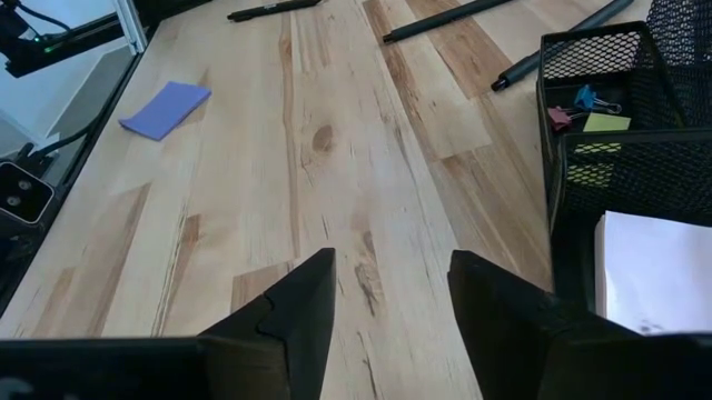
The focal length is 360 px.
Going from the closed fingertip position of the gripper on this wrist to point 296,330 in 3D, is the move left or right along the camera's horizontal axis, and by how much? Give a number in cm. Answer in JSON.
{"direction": "left", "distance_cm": 2.2}

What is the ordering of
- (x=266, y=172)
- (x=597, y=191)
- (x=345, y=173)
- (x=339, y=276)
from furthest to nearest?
(x=266, y=172)
(x=345, y=173)
(x=339, y=276)
(x=597, y=191)

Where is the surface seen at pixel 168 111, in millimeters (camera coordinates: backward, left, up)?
(-377, 203, 94)

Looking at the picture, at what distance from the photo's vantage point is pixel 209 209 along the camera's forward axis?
265 millimetres

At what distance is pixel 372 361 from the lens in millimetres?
167

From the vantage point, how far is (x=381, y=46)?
342mm

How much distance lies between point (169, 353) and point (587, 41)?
255 mm

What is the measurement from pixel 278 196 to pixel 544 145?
17.0cm

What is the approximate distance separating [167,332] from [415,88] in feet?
0.785

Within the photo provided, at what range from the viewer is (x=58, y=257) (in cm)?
28.1

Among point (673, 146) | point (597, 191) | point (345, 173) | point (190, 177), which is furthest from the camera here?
point (190, 177)

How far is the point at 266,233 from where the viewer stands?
0.772ft

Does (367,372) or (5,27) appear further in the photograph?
(5,27)

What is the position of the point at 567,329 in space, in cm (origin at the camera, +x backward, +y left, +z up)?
(-6.0, -3.4, -2.1)

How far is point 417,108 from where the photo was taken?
271mm

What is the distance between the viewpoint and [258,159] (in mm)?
286

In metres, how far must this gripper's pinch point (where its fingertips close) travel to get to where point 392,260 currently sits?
0.089

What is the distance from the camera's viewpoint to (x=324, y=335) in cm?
8.8

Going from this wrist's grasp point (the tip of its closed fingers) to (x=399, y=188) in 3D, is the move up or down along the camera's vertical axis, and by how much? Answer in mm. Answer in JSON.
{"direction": "up", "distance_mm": 27}

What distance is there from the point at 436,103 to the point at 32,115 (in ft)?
9.211

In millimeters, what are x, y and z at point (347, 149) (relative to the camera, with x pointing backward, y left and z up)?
(-264, 11, 38)

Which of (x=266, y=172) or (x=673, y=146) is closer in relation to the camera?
(x=673, y=146)

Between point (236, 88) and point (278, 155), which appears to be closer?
point (278, 155)

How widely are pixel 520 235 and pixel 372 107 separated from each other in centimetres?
15.4

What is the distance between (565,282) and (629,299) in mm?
33

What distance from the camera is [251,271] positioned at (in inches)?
8.62

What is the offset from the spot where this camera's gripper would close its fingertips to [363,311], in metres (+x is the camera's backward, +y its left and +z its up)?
(-0.074, 0.010, -0.037)
